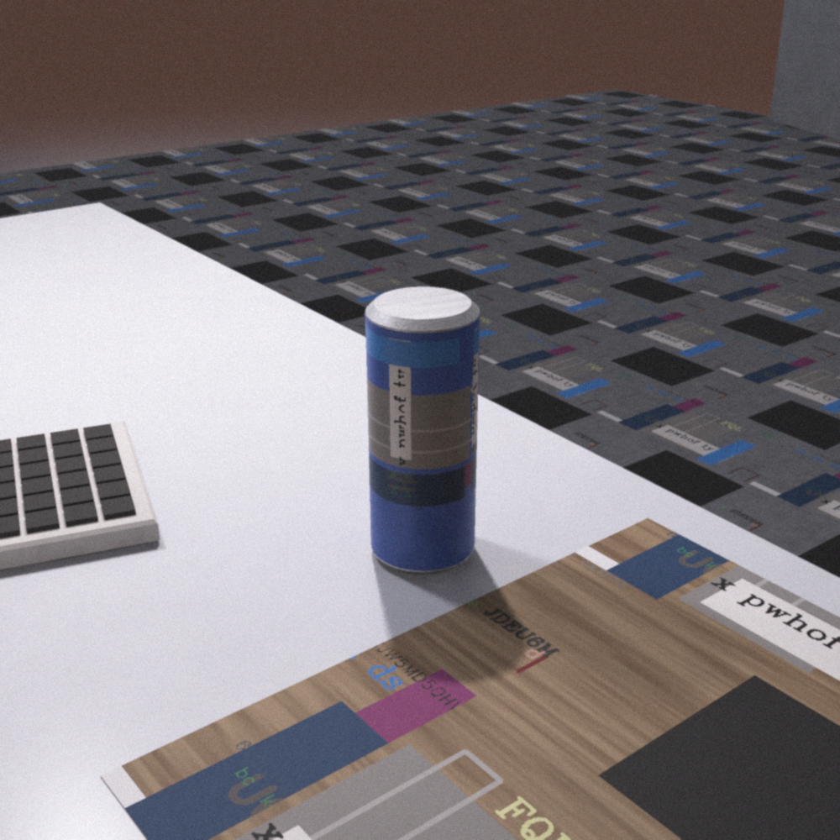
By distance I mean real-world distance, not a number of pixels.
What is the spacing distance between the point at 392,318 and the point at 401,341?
0.037ft

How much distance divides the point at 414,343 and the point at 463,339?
0.023 metres

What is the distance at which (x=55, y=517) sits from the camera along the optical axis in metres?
0.568

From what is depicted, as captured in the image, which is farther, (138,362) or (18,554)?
(138,362)

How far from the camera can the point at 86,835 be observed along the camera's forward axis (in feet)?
1.306

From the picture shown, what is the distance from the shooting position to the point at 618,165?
449.0 cm

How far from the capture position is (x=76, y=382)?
2.521 feet

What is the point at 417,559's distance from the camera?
1.777 feet

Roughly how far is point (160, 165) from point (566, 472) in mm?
4178

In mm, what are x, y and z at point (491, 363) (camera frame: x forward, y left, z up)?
(2600, -168, 133)

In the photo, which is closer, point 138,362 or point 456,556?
point 456,556

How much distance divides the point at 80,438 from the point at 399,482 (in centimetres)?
22.7

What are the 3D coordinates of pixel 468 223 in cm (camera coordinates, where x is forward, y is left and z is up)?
(370.3, -16.1, 65.3)

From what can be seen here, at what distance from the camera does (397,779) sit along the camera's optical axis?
1.383 feet

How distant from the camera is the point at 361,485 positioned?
2.080ft

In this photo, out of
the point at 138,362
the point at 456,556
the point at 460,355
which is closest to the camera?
the point at 460,355

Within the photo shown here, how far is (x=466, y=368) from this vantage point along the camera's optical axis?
0.508 metres

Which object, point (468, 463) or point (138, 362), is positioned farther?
point (138, 362)

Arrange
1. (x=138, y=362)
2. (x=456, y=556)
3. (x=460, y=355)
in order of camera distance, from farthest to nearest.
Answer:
1. (x=138, y=362)
2. (x=456, y=556)
3. (x=460, y=355)

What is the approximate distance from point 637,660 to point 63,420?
0.409 meters

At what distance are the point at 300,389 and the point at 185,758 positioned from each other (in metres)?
0.359

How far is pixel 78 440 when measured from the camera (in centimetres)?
64.9

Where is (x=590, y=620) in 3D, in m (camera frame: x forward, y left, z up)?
(0.514, -0.079, -0.093)
